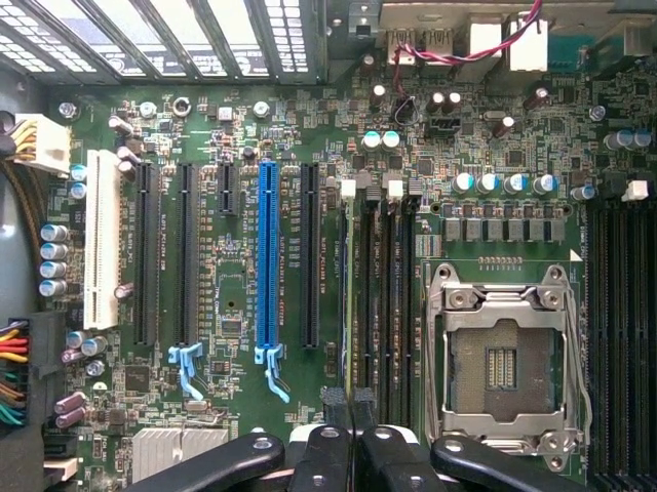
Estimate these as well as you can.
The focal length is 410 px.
Where in the image can you see the motherboard? If something is missing from the image, reply missing.
<236, 308>

Find a socket. Give the pixel, then the depth in centimeters. If something is missing from the image, reply missing.
<503, 359>, 20.0 cm

the depth at pixel <30, 109>?
~20.1 cm

